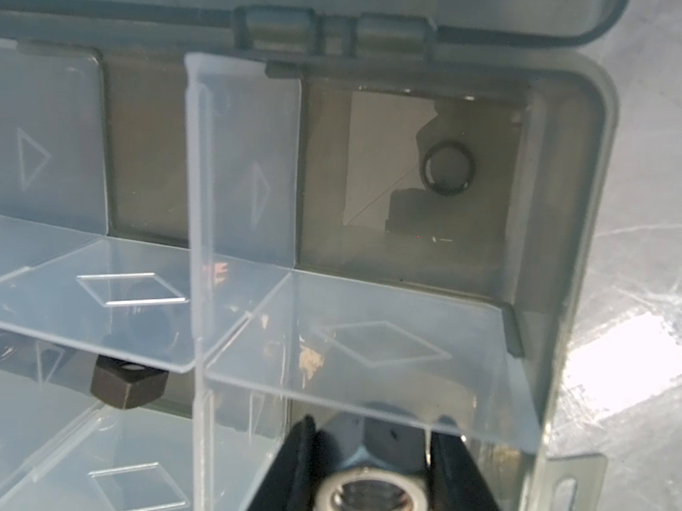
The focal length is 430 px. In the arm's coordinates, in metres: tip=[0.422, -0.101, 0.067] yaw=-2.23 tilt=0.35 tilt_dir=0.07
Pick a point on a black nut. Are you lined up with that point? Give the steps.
Black nut: at (127, 383)
Spot straight below the gripper: (367, 444)
Error right in the image ≈ -0.088 m
Error up in the image ≈ -0.017 m (measured in the arm's xy plane; from this camera angle, the point appears above the landing spot)
Image right, in the arm's axes = (cos(yaw), sin(yaw)) = (cos(-2.23), sin(-2.23)) = (-0.612, -0.790)
Image up, in the arm's axes = (-sin(yaw), cos(yaw)) = (0.790, -0.612)
Move = error right × image right + error up × image up = -0.088 × (-0.612, -0.790) + (-0.017) × (0.790, -0.612) = (0.040, 0.080) m
Goal = tip + move = (0.422, -0.101) + (0.040, 0.080) = (0.462, -0.021) m
Length of the move = √(0.040² + 0.080²) = 0.089 m
Lined up (within 0.02 m)? 0.089 ≥ 0.02, so no
